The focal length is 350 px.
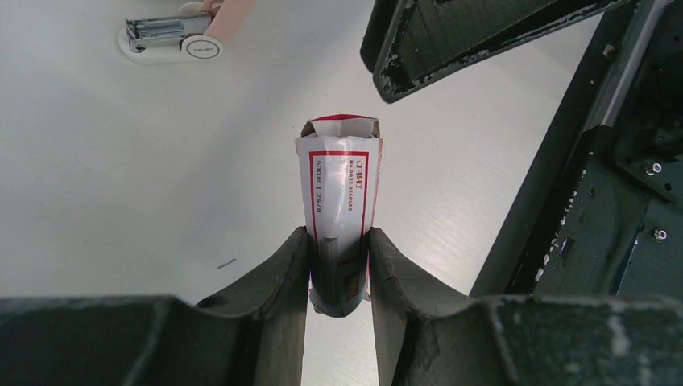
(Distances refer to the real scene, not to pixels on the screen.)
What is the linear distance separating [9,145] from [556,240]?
1.228ft

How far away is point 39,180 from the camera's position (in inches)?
8.19

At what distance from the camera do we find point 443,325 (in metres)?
0.043

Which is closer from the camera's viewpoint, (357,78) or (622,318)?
(622,318)

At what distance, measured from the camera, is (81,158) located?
0.215 meters

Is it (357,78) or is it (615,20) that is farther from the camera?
(615,20)

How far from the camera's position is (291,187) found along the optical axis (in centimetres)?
23.6

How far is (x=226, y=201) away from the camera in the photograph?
0.226 meters

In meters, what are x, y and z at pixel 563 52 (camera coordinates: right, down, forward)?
(0.192, -0.126, 0.302)

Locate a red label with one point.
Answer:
(338, 153)

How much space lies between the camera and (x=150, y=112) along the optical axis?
22.8 centimetres

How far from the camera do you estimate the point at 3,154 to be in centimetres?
20.7

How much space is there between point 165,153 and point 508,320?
23.6cm

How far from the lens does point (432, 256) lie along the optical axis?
244 millimetres

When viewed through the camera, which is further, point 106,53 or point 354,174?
point 106,53

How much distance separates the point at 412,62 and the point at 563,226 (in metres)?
0.219

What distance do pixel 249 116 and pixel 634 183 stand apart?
30.8 centimetres

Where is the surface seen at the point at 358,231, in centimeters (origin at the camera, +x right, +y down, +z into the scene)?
(0.5, 1.3, 13.1)
